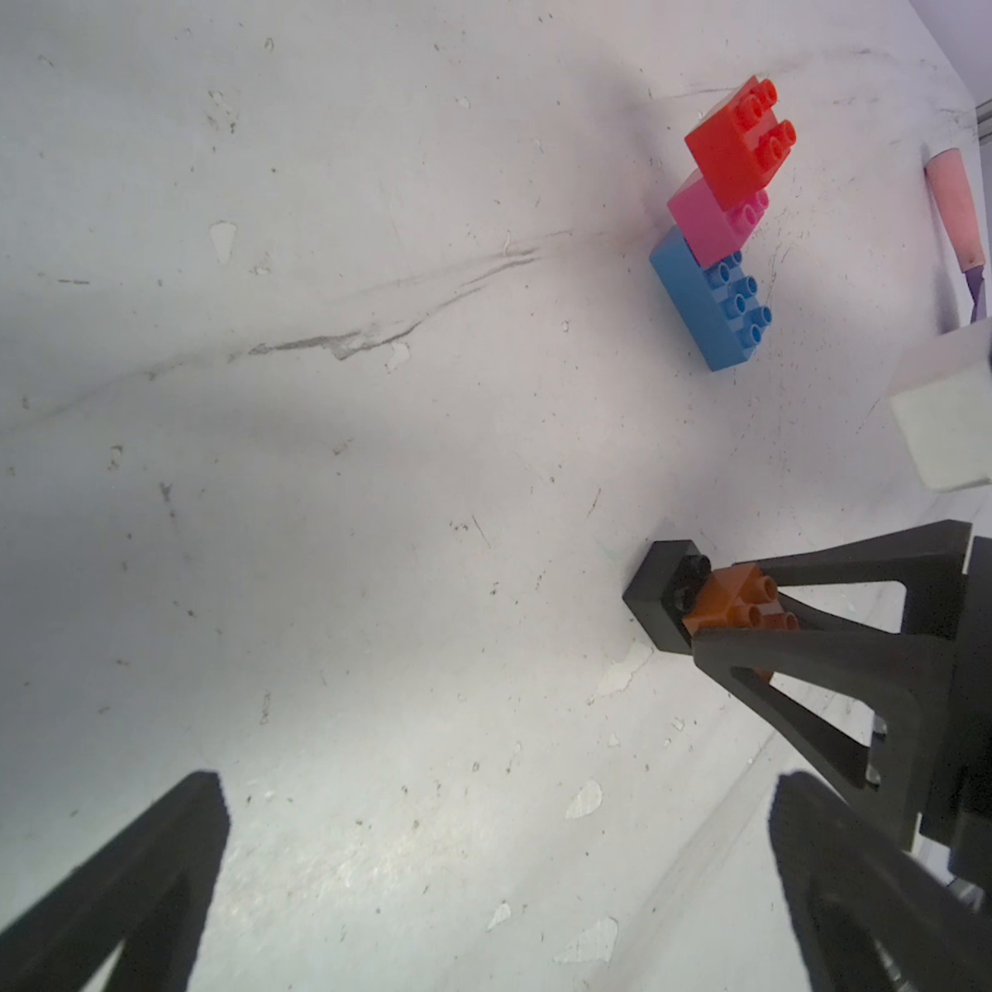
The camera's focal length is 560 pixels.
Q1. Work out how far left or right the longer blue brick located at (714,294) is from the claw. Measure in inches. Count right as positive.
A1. 3.7

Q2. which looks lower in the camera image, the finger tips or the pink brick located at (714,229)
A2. the finger tips

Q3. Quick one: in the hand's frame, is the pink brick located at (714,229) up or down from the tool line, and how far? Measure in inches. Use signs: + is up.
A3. 2.9

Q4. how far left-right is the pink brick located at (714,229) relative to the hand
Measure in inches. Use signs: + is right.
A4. 3.4

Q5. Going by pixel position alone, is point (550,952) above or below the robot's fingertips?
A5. below

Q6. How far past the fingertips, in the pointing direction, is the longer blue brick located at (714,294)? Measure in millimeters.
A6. 201

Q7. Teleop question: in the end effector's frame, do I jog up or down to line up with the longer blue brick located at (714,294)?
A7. up

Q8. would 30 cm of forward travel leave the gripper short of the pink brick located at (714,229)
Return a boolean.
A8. false

